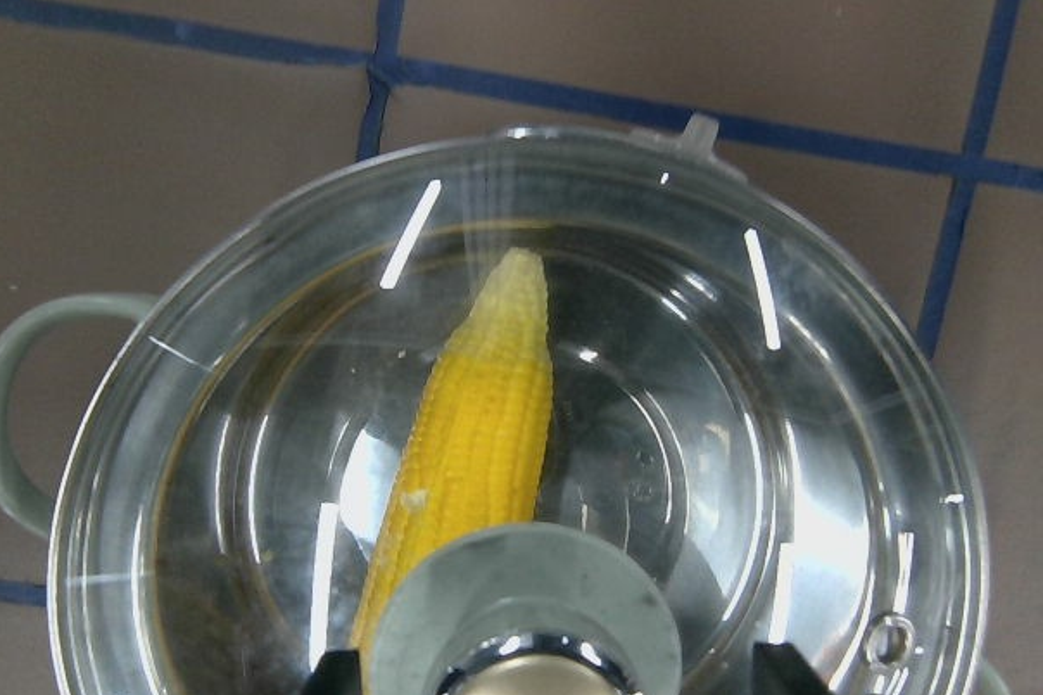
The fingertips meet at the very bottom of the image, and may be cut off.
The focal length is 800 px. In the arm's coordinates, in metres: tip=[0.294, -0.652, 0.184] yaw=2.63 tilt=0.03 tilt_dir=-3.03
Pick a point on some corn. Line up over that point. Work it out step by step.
Corn: pixel (474, 459)
Going straight down, the gripper lands at: (553, 675)
Gap right in the image ≈ -0.014 m
Gap up in the image ≈ 0.028 m
Image right, in the arm's axes = (cos(yaw), sin(yaw)) = (cos(2.63), sin(2.63)) = (-0.872, 0.490)
Image up, in the arm's axes = (-sin(yaw), cos(yaw)) = (-0.490, -0.872)
Move = gap right * image right + gap up * image up = -0.014 * (-0.872, 0.490) + 0.028 * (-0.490, -0.872) = (-0.002, -0.031) m
Goal = tip + move = (0.294, -0.652) + (-0.002, -0.031) = (0.292, -0.683) m
Distance to move = sqrt((-0.002)^2 + (-0.031)^2) = 0.031 m
Lined up before moving (within 0.02 m)? 0.031 >= 0.02, so no
